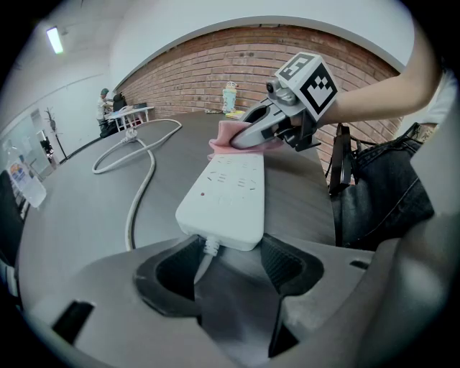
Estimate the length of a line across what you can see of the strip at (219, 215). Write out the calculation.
Real size ≈ 8.5 cm
Endpoints: (175, 215), (264, 215)
Size in pixels = 264 − 175 = 89 px
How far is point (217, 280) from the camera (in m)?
0.08
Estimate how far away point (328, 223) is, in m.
0.13
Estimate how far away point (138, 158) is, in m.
0.20
